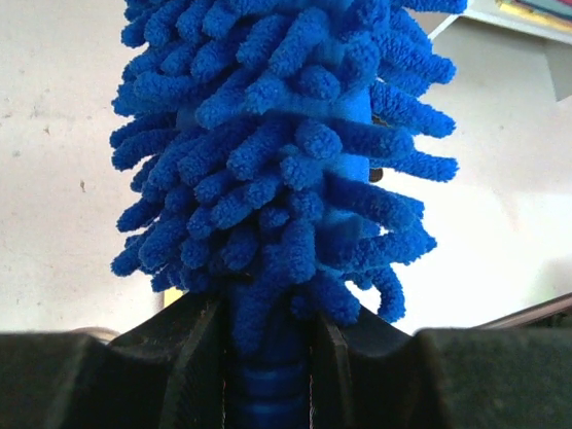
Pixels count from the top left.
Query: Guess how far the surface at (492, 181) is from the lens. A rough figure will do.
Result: 22 in
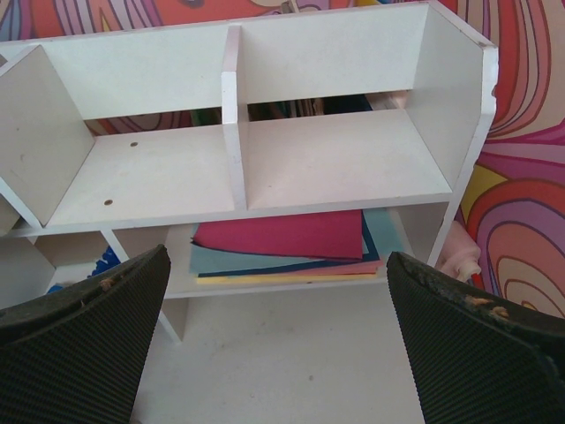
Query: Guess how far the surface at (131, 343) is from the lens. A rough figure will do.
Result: 4 in
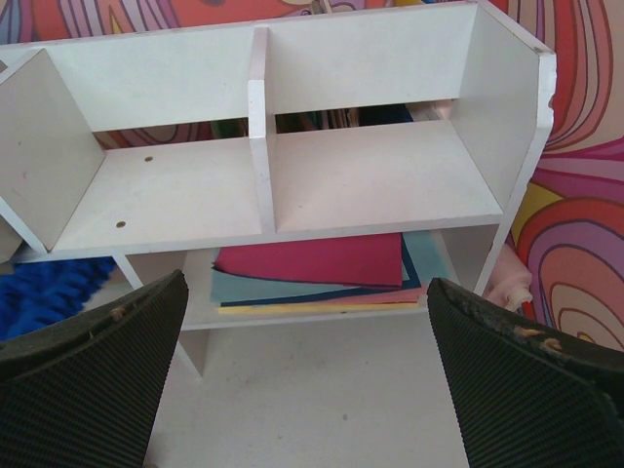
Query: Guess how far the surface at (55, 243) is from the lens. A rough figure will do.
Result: 12 in
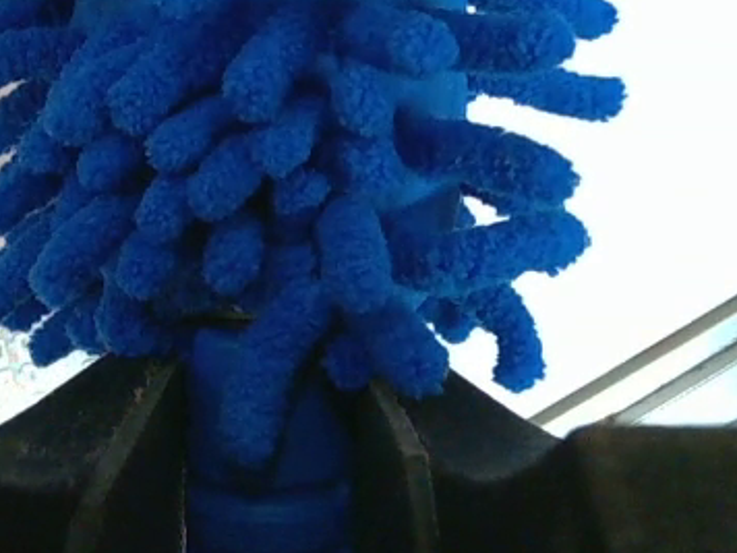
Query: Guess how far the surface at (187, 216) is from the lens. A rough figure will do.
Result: 4 in
